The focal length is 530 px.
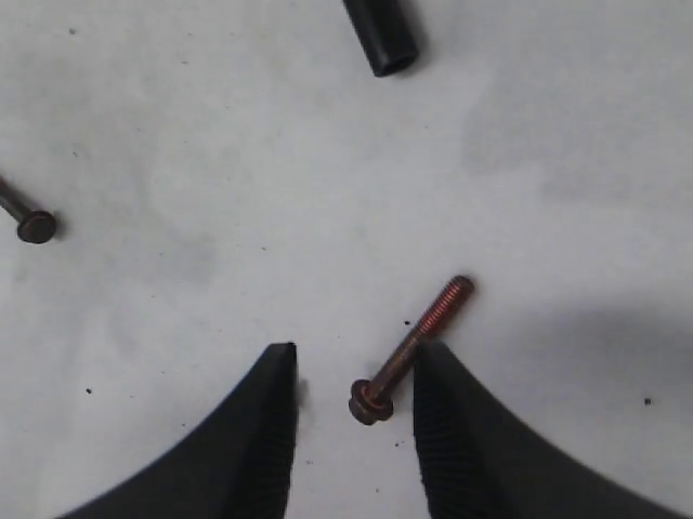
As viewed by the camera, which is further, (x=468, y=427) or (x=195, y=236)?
(x=195, y=236)

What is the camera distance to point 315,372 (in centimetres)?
24.2

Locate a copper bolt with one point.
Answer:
(414, 344)

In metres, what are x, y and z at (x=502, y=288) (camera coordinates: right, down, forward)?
(0.056, 0.020, 0.196)

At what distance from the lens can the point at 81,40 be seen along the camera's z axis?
0.897 ft

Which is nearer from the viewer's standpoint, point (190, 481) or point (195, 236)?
point (190, 481)

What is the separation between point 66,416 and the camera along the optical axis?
0.336m

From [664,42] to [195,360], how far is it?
0.244 meters

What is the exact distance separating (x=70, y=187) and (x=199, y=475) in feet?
0.890

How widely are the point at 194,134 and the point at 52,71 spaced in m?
0.103

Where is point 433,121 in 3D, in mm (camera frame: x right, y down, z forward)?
(30, -42, 197)

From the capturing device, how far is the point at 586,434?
192mm

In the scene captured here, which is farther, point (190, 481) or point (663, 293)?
point (663, 293)

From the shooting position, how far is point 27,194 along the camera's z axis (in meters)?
0.315

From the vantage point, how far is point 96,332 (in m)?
0.308

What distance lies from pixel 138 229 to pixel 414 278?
15.4 centimetres

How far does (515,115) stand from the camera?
0.604ft

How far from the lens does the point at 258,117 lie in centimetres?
23.3
